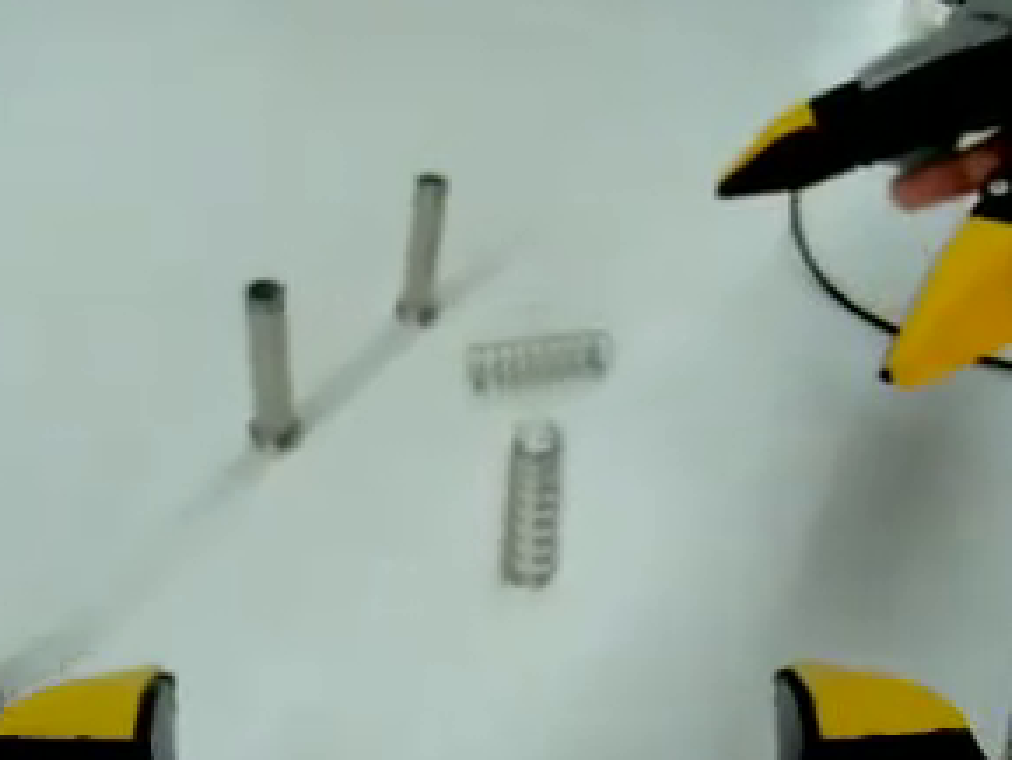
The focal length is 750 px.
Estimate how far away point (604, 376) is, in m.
0.27
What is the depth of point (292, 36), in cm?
49.0
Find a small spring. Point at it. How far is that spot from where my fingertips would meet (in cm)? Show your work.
Where the fingertips would meet: pixel (485, 681), depth ~ 11.6 cm
Small spring: pixel (509, 365), depth ~ 25.8 cm
Ahead = object depth - fingertip depth = 25.8 - 11.6 = 14.2 cm
Right of the fingertips ~ 1.2 cm
Down from the fingertips ~ -4.7 cm
Straight-line distance = sqrt(ahead**2 + right**2 + down**2) = sqrt(14.2**2 + 1.2**2 + (-4.7)**2) = 15.0 cm
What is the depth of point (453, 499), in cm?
22.0
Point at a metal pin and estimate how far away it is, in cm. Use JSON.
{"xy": [278, 429], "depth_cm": 22.1}
